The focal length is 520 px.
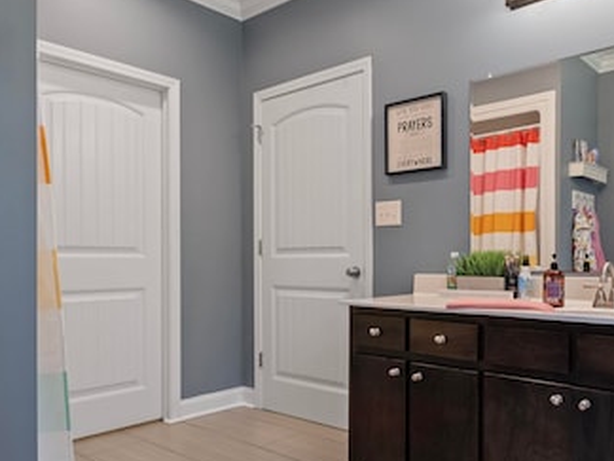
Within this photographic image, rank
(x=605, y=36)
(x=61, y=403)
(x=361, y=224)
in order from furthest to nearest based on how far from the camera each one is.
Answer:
(x=361, y=224)
(x=605, y=36)
(x=61, y=403)

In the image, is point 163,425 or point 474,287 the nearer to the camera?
point 474,287

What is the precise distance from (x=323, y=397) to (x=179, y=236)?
1.36 meters

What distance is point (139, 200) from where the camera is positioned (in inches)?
135

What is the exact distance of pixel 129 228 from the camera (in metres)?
3.38

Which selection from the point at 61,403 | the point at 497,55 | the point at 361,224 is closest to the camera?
the point at 61,403

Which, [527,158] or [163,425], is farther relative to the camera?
[163,425]

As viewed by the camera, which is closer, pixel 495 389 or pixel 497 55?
pixel 495 389

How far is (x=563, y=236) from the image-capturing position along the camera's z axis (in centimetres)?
211

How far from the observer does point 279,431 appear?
306 cm

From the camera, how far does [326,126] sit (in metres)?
3.26

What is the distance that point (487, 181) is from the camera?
241cm

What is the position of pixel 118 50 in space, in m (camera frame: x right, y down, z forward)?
(-1.03, -1.02, 3.38)

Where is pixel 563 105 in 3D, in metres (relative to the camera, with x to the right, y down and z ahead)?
(1.13, -0.55, 2.15)

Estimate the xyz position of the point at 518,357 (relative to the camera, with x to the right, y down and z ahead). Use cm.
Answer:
(73, 44, 167)

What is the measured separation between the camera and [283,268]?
137 inches

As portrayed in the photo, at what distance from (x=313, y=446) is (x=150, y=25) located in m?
2.67

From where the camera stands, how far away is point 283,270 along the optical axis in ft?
11.4

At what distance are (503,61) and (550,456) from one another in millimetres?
1765

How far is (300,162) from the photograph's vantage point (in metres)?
3.41

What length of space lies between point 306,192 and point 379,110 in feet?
2.36

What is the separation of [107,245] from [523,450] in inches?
101

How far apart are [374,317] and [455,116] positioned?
1.13 meters
